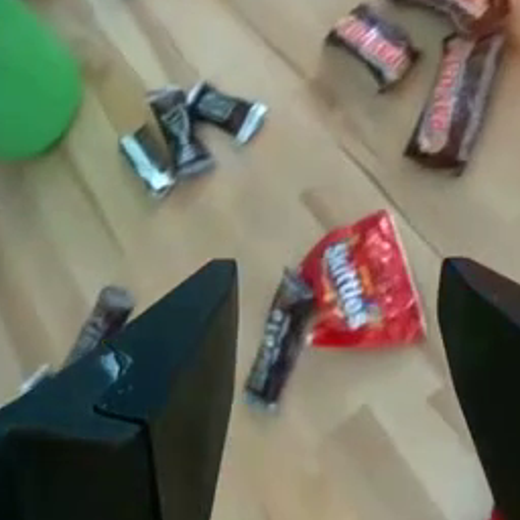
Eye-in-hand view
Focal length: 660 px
What's the reddish-brown candy bar near [447, 126]'s width?
(1) 18 millimeters (2) 33 millimeters

2

From this photo, how wide is the red packet near [352, 267]?
(1) 123 millimeters (2) 262 millimeters (3) 58 millimeters

3

Actual length of the reddish-brown candy bar near [447, 126], please.
(1) 83 millimeters (2) 200 millimeters (3) 129 millimeters

1

